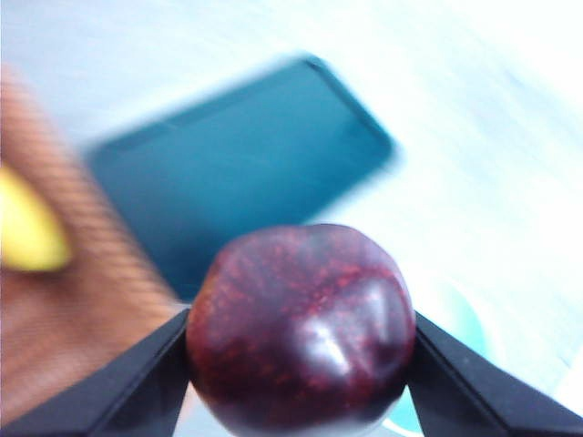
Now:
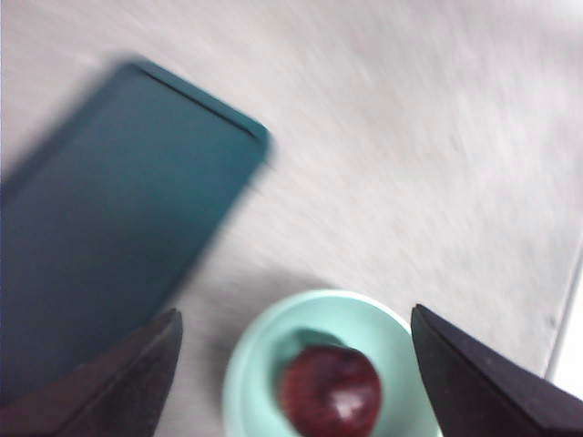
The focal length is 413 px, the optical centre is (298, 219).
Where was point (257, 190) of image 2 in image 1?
[372, 186]
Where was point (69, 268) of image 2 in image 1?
[219, 187]
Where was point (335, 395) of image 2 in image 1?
hidden
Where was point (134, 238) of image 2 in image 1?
[273, 183]
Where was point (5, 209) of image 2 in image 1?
[178, 123]
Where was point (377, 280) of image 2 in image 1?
[448, 287]
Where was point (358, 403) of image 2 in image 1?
hidden
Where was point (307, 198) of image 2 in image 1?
[408, 204]
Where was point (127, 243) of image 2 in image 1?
[267, 185]
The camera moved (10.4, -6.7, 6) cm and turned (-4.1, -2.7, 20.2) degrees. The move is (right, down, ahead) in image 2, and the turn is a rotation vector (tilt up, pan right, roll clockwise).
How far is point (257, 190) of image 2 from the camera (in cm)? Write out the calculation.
In image 1: (372, 186)
Lens distortion: small
With the camera's turn undone = (372, 186) rotated by (4.1, 2.7, -20.2) degrees = (371, 129)
Disparity in x = 371 - 257 = 114 px
Pixels from centre = 371 - 298 = 73 px
Depth = (focal length * move right - pixels from centre * move ahead) / disparity = (413 * 10.4 - 73 * 6) / 114 = (4295.2 - 438) / 114 = 3857.2 / 114 = 33.8 cm
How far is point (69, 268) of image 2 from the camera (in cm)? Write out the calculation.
In image 1: (219, 187)
Lens distortion: small
With the camera's turn undone = (219, 187) rotated by (4.1, 2.7, -20.2) degrees = (227, 184)
Disparity in x = 227 - 69 = 158 px
Pixels from centre = 227 - 298 = -71 px
Depth = (focal length * move right - pixels from centre * move ahead) / disparity = (413 * 10.4 - (-71) * 6) / 158 = (4295.2 - (-426)) / 158 = 4721.2 / 158 = 29.9 cm
